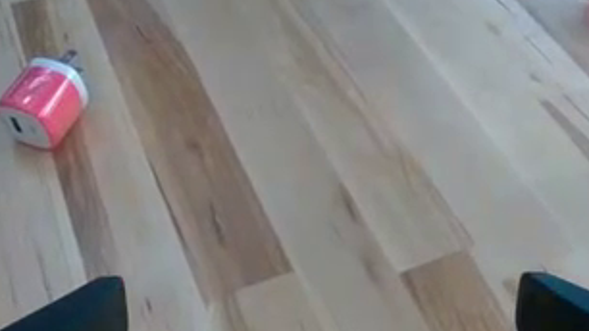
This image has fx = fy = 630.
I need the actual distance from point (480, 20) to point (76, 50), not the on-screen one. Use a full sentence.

From point (480, 20) to point (76, 50) it is 25.0 cm.

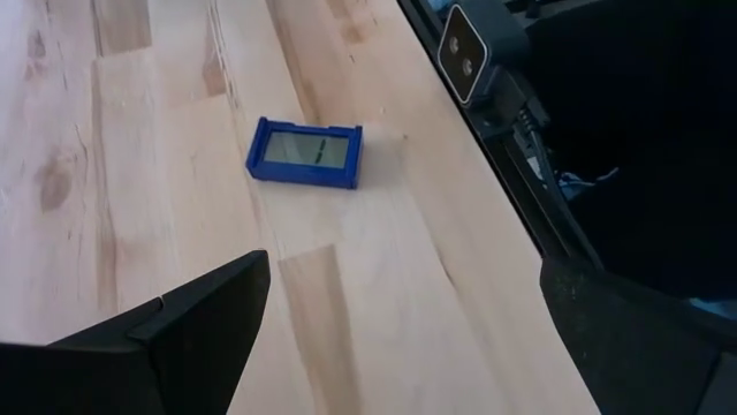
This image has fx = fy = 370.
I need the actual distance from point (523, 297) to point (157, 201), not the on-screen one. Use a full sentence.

From point (523, 297) to point (157, 201) it is 21.0 cm.

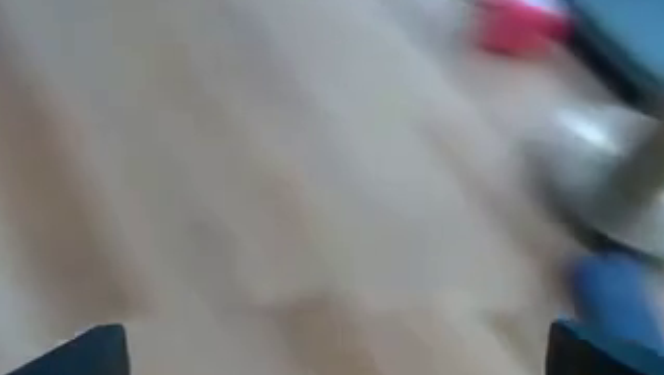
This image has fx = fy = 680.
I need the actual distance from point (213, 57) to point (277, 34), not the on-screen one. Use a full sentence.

From point (213, 57) to point (277, 34) it is 4.5 cm.

